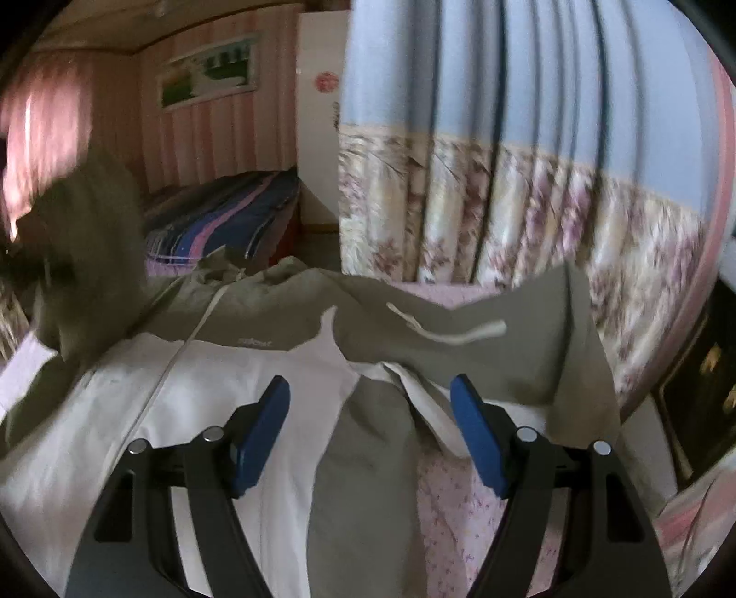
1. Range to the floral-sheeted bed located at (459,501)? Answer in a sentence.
The floral-sheeted bed located at (459,501) lies at roughly 16.9 cm from the camera.
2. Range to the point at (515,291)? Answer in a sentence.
The point at (515,291) lies at roughly 20.7 cm from the camera.
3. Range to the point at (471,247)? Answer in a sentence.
The point at (471,247) lies at roughly 43.0 cm from the camera.
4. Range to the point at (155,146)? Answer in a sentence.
The point at (155,146) lies at roughly 223.1 cm from the camera.
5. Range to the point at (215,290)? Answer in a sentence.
The point at (215,290) lies at roughly 37.9 cm from the camera.
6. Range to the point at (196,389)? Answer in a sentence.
The point at (196,389) lies at roughly 23.1 cm from the camera.
